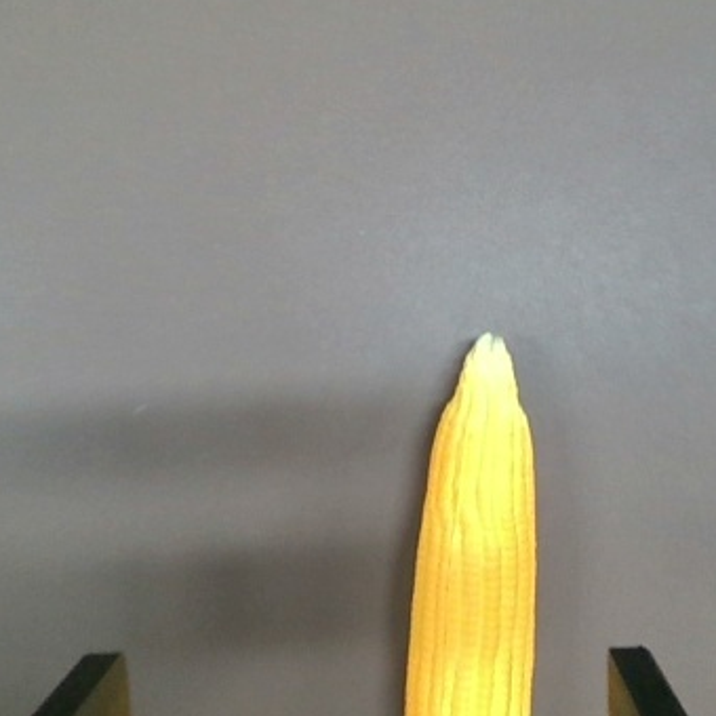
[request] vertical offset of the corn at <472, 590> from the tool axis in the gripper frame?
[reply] down by 0.043 metres
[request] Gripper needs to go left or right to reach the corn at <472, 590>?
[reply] right
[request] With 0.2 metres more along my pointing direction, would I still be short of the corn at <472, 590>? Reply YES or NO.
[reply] NO
